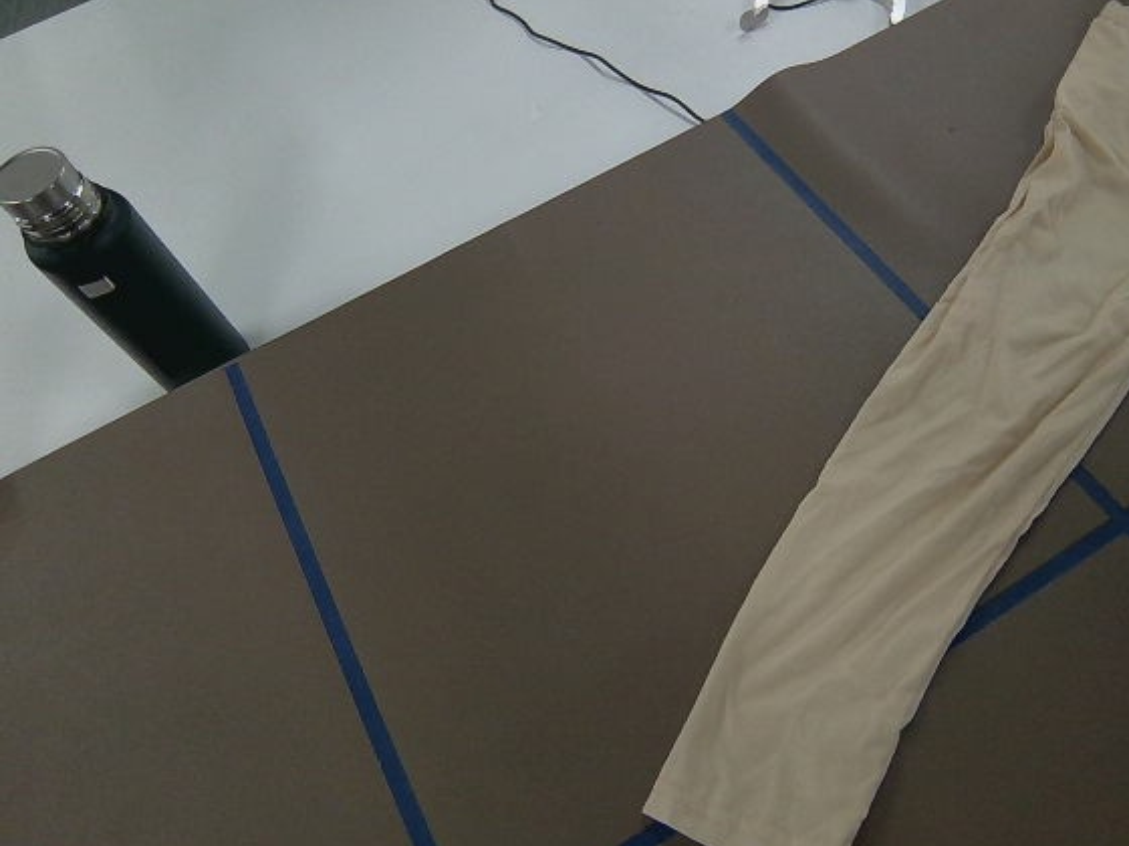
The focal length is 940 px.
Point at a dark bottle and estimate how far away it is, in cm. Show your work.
Location: (87, 236)
Opposite edges: (77, 304), (150, 231)
Size in pixels = sqrt((150 - 77)**2 + (304 - 231)**2) = 103 px
Actual size ~ 6.7 cm
Distance = focal length * actual size / size in pixels = 940 * 6.7 / 103 = 61.1 cm
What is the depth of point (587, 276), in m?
0.643
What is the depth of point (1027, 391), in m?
0.556
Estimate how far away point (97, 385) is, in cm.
76.5
